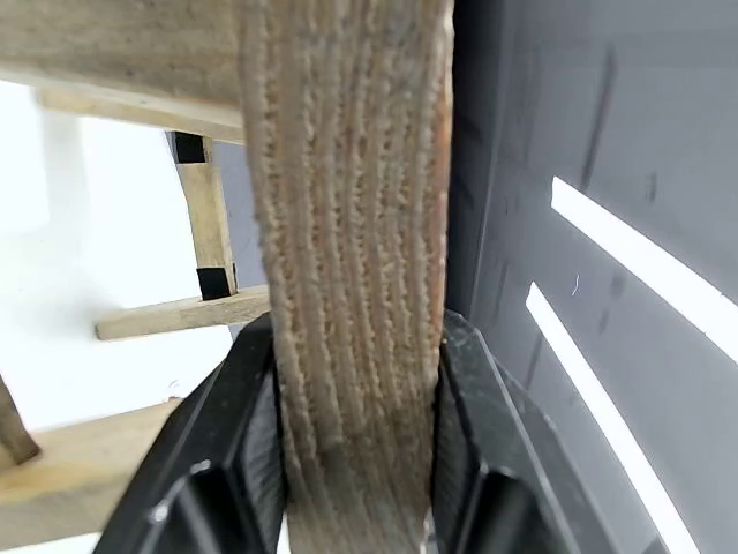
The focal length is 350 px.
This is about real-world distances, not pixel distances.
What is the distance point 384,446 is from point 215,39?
0.264 ft

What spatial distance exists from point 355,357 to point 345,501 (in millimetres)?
30

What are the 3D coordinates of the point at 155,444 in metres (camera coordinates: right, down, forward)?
(-0.033, 0.023, 0.054)

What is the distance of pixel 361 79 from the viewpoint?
56 mm

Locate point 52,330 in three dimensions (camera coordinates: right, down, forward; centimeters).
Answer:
(-22.9, 2.5, 25.2)

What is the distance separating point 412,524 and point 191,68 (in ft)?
0.318

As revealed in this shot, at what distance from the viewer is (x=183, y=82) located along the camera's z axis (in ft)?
0.214

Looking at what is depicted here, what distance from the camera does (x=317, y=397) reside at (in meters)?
0.062

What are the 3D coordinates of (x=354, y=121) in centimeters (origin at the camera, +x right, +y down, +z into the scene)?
(-0.3, -2.8, 5.7)

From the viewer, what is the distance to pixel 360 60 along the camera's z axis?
0.182 feet

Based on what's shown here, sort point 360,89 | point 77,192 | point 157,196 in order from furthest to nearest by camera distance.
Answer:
1. point 157,196
2. point 77,192
3. point 360,89

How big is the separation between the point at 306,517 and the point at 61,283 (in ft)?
0.960

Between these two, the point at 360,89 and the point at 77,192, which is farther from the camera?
the point at 77,192

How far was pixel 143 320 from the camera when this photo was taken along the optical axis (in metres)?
0.291

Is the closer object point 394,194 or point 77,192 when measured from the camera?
point 394,194

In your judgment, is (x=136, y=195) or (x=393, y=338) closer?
(x=393, y=338)

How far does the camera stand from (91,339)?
0.285m

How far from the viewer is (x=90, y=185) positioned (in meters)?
0.282

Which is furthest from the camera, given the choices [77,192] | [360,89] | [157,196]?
[157,196]

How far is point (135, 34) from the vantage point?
0.063 m

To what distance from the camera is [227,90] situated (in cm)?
6.5

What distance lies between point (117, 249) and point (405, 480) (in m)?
0.343
